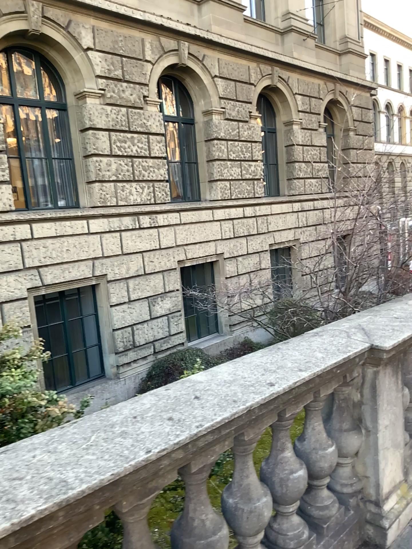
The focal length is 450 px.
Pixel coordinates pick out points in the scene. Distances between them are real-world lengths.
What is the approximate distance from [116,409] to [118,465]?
28cm

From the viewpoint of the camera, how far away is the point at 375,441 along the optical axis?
225 cm

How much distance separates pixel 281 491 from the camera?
1901 mm

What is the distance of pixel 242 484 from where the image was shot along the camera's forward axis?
1709 mm

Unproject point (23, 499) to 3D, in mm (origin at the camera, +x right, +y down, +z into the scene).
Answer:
(-384, 489, 960)

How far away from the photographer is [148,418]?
130cm

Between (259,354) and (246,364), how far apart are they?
172 millimetres

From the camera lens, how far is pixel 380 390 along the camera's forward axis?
2.19 meters

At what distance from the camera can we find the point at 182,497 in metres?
2.03

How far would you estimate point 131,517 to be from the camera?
4.28ft

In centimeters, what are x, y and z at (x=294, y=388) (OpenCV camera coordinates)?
(33, 44, 166)

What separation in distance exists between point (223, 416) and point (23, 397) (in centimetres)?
102

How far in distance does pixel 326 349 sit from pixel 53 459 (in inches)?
49.3

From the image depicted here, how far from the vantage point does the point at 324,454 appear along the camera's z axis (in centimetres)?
208

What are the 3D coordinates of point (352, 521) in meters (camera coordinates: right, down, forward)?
(0.71, 1.23, 2.21)

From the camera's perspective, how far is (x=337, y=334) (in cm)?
216
